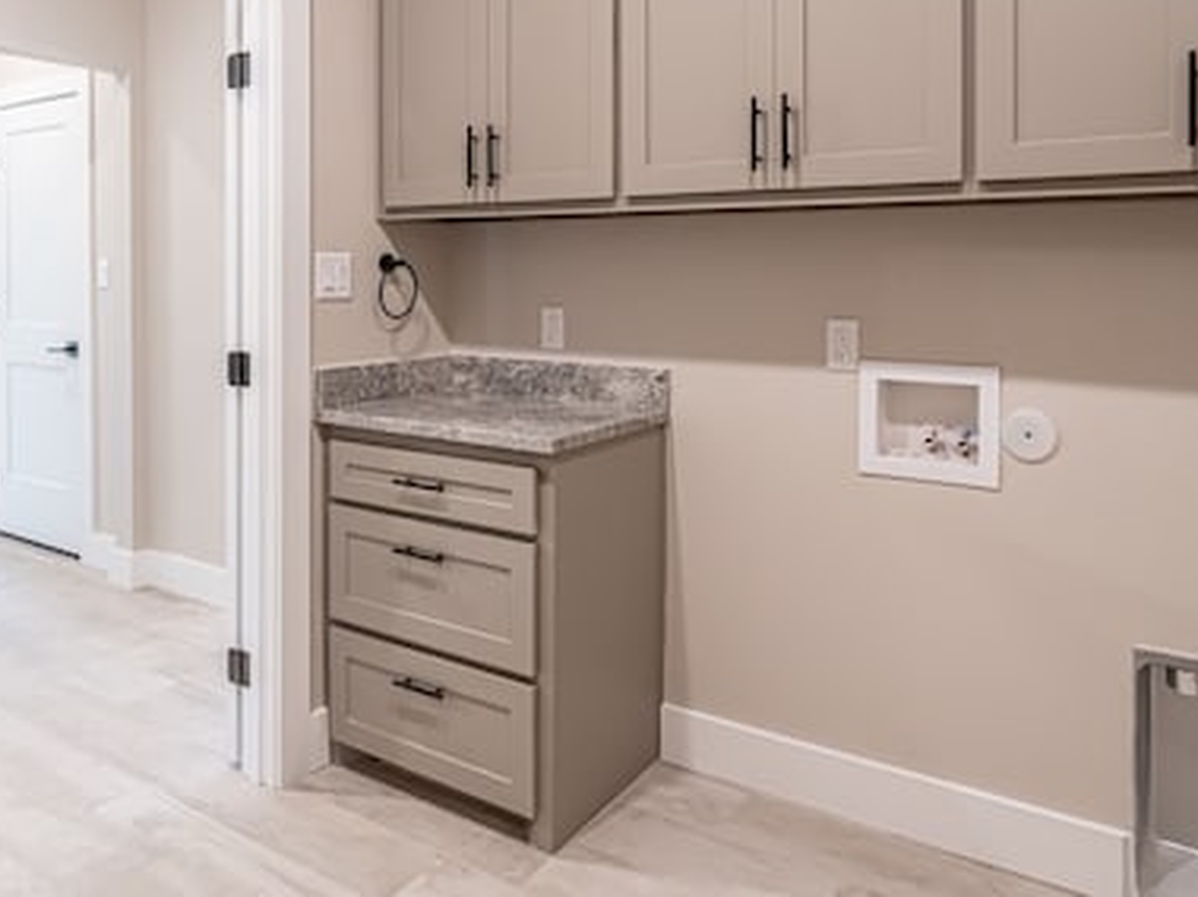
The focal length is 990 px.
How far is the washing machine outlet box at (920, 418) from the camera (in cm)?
227.5
